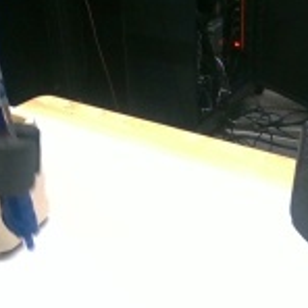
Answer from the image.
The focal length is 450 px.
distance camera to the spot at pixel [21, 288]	0.36 m
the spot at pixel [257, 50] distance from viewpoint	2.23 m
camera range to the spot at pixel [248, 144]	1.99 m
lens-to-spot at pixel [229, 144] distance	0.60 m
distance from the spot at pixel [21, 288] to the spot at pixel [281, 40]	1.95 m
